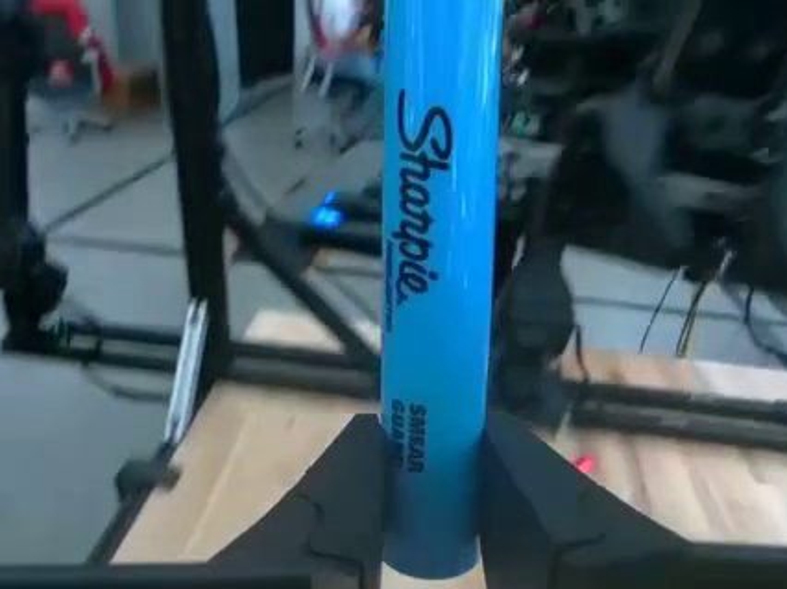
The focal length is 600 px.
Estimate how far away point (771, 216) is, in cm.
22.0
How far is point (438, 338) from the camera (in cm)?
9.0
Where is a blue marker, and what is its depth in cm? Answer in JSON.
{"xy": [440, 30], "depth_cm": 8.0}
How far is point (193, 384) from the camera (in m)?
0.668
